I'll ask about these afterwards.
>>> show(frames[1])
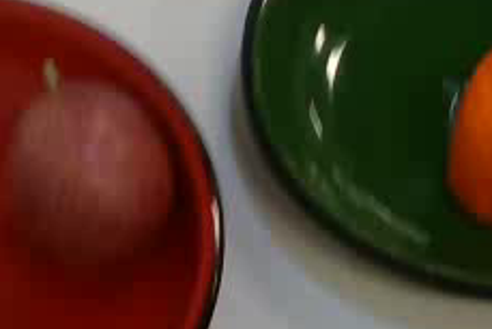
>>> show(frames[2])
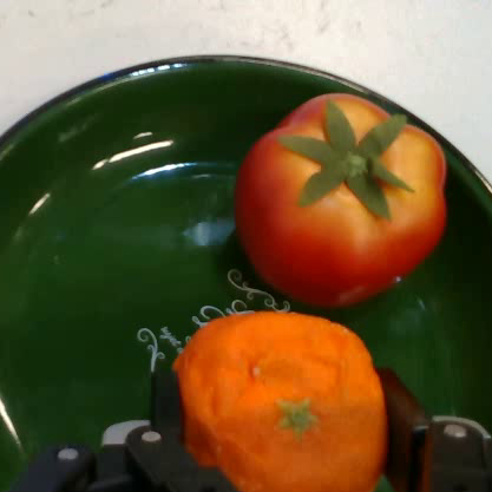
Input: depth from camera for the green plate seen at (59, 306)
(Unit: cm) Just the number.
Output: 28.0
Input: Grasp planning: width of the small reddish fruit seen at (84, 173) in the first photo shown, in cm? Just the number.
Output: 6.0
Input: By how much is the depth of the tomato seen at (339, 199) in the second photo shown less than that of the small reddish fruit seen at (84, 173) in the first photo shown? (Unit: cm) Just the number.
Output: 22.3
